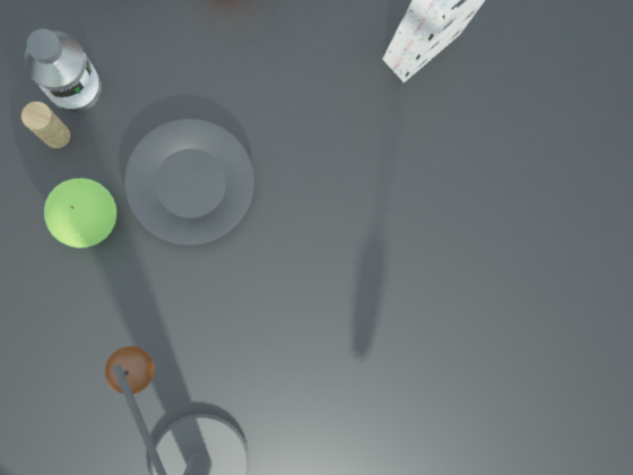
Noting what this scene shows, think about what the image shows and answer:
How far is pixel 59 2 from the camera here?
31.60 inches

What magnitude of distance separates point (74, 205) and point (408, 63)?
0.39m

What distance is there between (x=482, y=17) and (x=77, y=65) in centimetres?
46.7

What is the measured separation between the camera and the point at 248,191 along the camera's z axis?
0.78m

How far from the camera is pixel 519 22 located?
0.85 metres

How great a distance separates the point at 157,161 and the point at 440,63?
34.7cm

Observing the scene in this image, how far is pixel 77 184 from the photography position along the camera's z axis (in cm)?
72.2

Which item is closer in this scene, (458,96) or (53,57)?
(53,57)

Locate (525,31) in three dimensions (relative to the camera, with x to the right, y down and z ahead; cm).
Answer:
(24.9, -24.6, 85.2)

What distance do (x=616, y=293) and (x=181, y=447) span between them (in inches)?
20.49

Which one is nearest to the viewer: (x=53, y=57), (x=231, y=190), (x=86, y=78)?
(x=53, y=57)

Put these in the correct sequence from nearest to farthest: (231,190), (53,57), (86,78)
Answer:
(53,57)
(86,78)
(231,190)

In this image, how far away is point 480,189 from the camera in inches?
32.42

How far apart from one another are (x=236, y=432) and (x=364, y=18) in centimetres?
49.3

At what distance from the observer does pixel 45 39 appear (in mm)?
671

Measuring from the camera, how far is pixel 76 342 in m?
0.76

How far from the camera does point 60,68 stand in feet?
2.27

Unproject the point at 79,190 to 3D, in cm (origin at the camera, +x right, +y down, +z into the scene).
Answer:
(-24.1, -4.8, 71.8)

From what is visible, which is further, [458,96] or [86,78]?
[458,96]

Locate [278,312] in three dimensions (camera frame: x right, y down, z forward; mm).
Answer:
(-42, 83, 784)

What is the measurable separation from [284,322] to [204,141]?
220 millimetres

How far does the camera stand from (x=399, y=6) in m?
0.84
